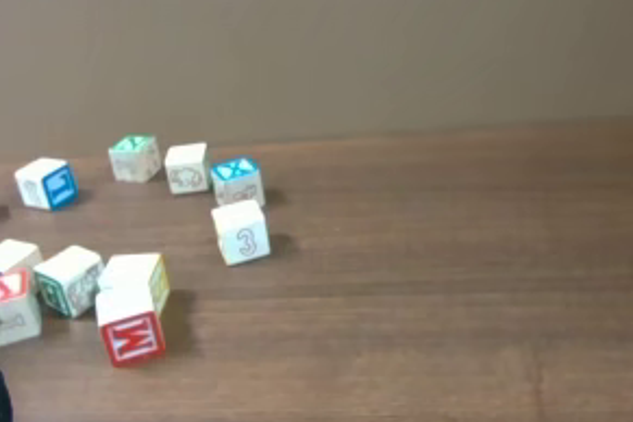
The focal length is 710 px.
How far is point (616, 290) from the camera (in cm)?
40.4
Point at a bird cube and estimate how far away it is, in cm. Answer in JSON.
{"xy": [242, 236], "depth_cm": 46.0}
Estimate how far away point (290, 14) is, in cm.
59.2
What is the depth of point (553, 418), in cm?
32.3
